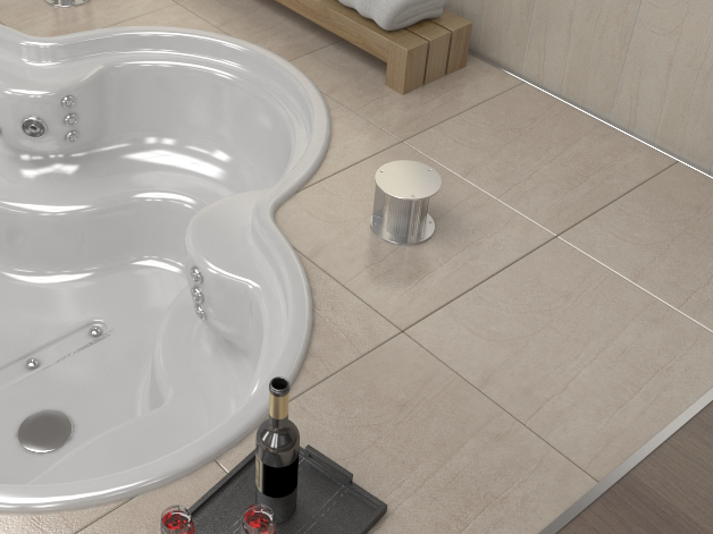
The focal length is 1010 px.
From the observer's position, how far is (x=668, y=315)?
218 centimetres

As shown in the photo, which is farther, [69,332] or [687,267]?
[69,332]

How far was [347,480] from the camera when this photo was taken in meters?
1.75

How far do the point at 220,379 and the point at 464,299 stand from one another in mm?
660

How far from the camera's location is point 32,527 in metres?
1.66

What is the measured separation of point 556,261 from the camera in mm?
2289

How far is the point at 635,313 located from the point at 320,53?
4.15 ft

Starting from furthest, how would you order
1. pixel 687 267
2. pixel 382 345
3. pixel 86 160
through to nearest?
1. pixel 86 160
2. pixel 687 267
3. pixel 382 345

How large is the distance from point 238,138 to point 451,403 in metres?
1.38

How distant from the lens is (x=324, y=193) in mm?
2426

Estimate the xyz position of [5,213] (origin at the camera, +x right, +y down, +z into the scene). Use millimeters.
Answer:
(-1057, -161, 2959)

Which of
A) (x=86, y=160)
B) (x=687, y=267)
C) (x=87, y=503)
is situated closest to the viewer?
(x=87, y=503)

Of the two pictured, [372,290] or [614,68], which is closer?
[372,290]

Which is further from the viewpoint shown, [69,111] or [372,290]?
[69,111]

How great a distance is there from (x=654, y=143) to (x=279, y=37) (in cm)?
112

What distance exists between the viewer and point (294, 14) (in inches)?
123

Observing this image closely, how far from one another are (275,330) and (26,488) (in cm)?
64

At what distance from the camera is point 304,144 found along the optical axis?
2.67m

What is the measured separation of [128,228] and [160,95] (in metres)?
0.42

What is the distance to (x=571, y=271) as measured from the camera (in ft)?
7.43

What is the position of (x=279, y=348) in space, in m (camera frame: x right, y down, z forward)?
(-0.16, 0.17, 2.09)

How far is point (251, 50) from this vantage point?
2.90 metres

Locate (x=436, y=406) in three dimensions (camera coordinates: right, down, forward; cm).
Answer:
(15, 26, 193)
